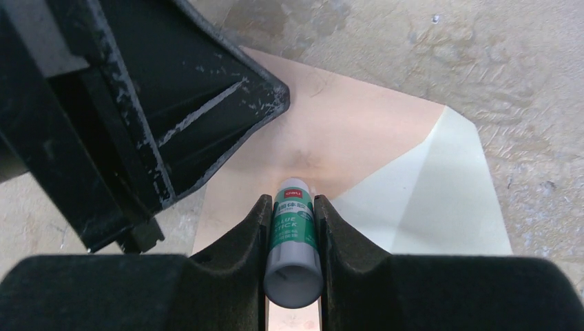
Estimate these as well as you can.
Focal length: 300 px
Q1. How far away does the point at (396,27) sit from the point where this was shot? Round it.
A1. about 15 cm

Q2. I want to know how far the point at (299,182) is from the camera. Round it.
A2. about 16 cm

Q3. dist the point at (476,251) to the point at (379,186)? Round it.
A3. about 7 cm

Q4. Work out how far the point at (476,251) is from the camera's viewpoint. Round it.
A4. about 18 cm

